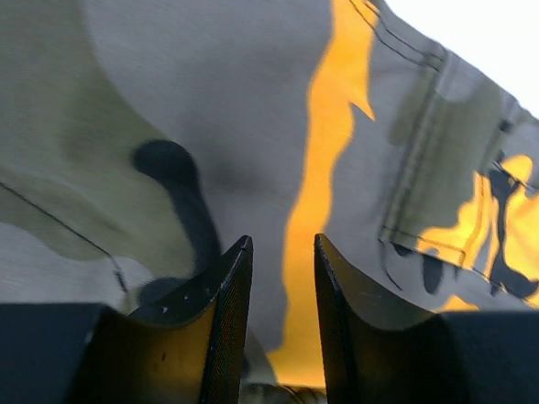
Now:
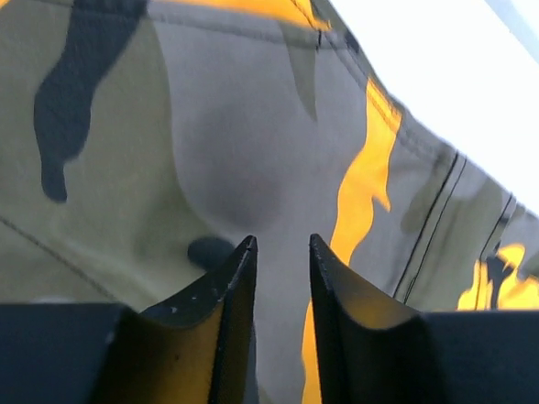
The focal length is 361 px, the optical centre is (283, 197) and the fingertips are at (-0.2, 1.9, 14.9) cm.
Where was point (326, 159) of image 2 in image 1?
[287, 48]
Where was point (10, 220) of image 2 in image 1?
out of view
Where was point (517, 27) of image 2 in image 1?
out of view
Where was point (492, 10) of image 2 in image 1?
out of view
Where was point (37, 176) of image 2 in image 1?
out of view
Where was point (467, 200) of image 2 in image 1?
[462, 103]
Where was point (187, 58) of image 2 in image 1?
out of view
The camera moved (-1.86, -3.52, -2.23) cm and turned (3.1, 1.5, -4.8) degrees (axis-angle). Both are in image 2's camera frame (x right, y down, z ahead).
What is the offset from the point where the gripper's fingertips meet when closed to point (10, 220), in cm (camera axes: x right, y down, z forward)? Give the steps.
In image 1: out of view, so can't triangulate
Depth by eye ≈ 14.2 cm
Right of the camera ≈ -10.9 cm
Down from the camera ≈ 0.9 cm
Offset = (right, down, depth) − fingertips = (-10.9, 0.9, 14.2) − (-0.2, 1.9, 14.9) = (-10.7, -1.0, -0.7) cm
Would closing now pinch that exact spot? no
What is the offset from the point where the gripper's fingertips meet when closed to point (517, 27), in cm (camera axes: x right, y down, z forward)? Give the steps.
In image 1: out of view, so can't triangulate
Depth by eye ≈ 24.6 cm
Right of the camera ≈ 16.2 cm
Down from the camera ≈ -11.8 cm
Offset = (right, down, depth) − fingertips = (16.2, -11.8, 24.6) − (-0.2, 1.9, 14.9) = (16.4, -13.7, 9.7) cm
Would closing now pinch that exact spot? no
